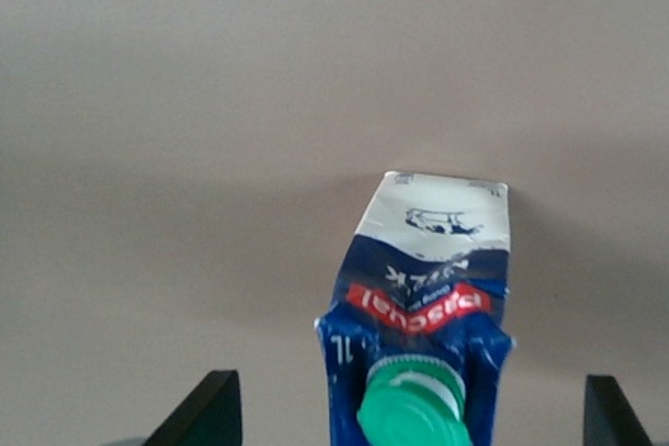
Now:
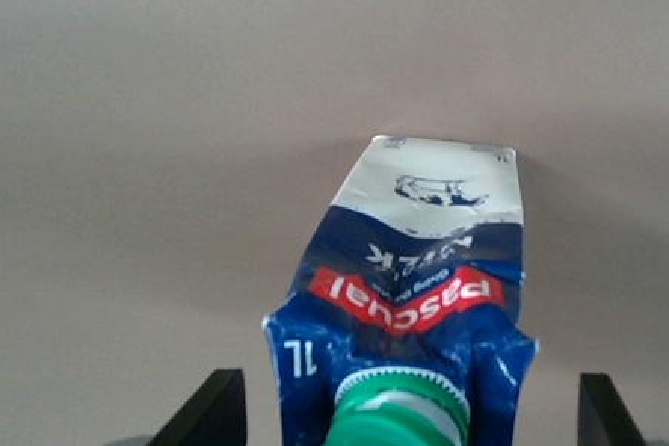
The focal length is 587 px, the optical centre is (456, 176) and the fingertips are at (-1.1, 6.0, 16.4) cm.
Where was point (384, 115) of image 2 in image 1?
[393, 153]
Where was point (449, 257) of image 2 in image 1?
[450, 276]
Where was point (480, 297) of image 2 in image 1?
[473, 306]
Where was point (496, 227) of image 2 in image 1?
[487, 252]
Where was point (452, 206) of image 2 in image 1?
[452, 234]
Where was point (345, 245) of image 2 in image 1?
[368, 267]
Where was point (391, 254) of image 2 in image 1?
[404, 274]
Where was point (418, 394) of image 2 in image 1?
[428, 375]
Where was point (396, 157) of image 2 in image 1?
[406, 192]
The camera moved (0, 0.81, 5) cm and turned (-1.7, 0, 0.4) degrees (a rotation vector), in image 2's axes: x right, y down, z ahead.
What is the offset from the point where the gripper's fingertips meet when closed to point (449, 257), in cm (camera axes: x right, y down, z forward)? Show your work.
In image 1: (450, 276)
Lens distortion: small
Corrected for the turn = (450, 276) rotated by (1.7, 0, -0.4) degrees = (451, 258)
Parallax in x = 451 − 449 = 2 px, too small to triangulate
Depth ≈ 17.3 cm
Right of the camera = (x − centre x) × depth / focal length = (449 − 456) × 17.3 / 587 = -0.2 cm
Down from the camera = (y − centre y) × depth / focal length = (257 − 176) × 17.3 / 587 = 2.4 cm
Offset = (right, down, depth) − fingertips = (-0.2, 2.4, 17.3) − (-1.1, 6.0, 16.4) = (0.9, -3.6, 0.9) cm
Would closing now pinch that exact spot? no
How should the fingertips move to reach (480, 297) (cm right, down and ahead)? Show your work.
In image 1: (473, 306)
Lens distortion: small
Corrected for the turn = (473, 306) rotated by (1.7, 0, -0.4) degrees = (474, 288)
Parallax in y = 288 − 297 = -9 px, too small to triangulate
Depth ≈ 14.8 cm
Right of the camera = (x − centre x) × depth / focal length = (480 − 456) × 14.8 / 587 = 0.6 cm
Down from the camera = (y − centre y) × depth / focal length = (297 − 176) × 14.8 / 587 = 3.1 cm
Offset = (right, down, depth) − fingertips = (0.6, 3.1, 14.8) − (-1.1, 6.0, 16.4) = (1.7, -2.9, -1.6) cm
Would closing now pinch that exact spot? no
